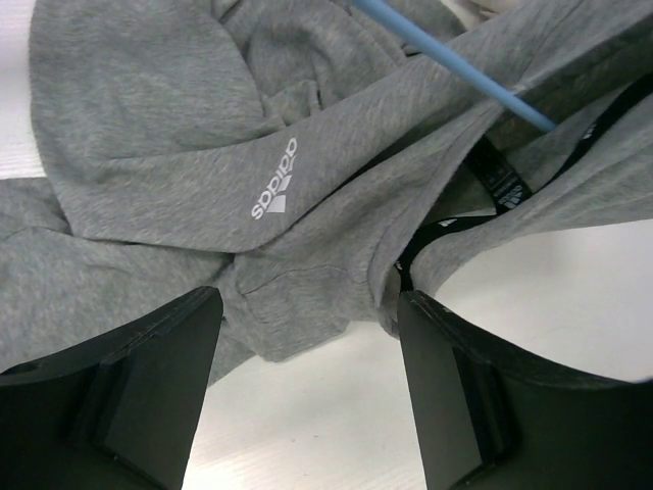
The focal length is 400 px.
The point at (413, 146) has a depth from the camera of 16.4 centimeters.
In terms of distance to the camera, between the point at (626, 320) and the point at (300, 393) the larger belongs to the point at (626, 320).
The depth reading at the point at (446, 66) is 10.6 centimeters.
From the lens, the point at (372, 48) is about 28.4 centimeters away.
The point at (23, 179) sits 25.1 centimeters from the camera.
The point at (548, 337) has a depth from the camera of 36.2 centimeters.
